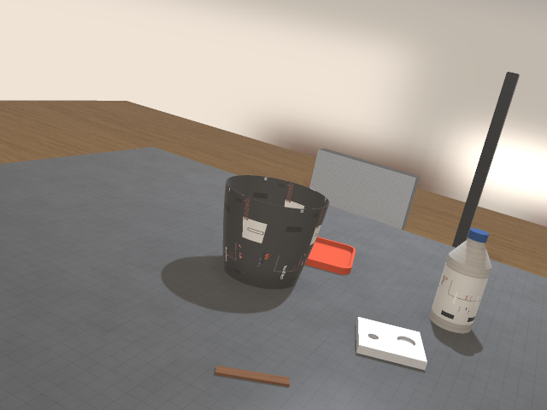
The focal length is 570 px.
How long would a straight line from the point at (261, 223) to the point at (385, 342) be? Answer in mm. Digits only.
251
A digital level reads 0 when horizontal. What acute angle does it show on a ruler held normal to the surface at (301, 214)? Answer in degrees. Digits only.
5
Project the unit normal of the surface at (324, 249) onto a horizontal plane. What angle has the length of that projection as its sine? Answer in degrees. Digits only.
0
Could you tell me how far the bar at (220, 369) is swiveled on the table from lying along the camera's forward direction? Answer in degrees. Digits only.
85
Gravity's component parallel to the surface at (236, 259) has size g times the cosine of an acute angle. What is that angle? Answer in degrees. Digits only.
10
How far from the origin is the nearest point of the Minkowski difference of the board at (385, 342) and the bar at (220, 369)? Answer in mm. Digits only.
137
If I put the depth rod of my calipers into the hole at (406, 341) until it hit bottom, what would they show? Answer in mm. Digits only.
5
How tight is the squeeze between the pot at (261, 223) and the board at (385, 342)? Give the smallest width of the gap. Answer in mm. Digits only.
129
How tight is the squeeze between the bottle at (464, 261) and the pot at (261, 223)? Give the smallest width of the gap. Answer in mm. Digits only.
208
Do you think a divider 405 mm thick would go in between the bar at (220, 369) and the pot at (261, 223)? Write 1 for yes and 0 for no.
0
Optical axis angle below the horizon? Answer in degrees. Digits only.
16
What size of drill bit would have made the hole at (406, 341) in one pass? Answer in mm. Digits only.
27
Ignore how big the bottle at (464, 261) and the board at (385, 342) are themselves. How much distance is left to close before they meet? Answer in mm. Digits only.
78
